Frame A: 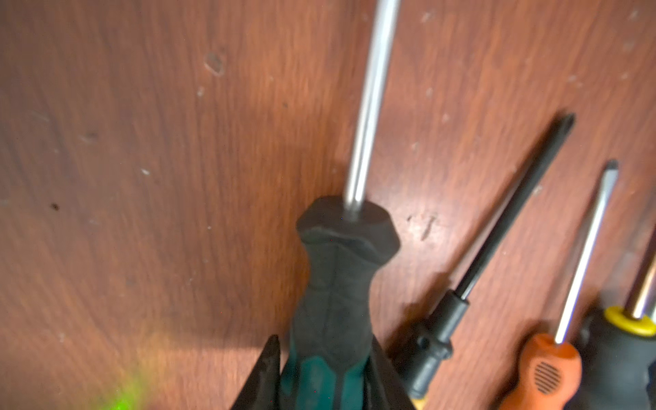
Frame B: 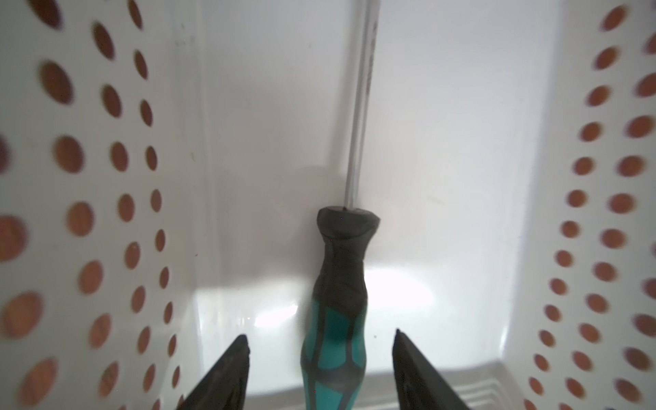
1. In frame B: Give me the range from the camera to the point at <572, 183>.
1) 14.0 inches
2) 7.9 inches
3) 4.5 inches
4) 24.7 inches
3) 4.5 inches
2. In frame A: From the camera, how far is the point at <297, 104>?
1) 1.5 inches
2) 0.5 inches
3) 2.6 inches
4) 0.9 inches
3) 2.6 inches
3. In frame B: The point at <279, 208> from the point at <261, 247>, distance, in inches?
0.9 inches
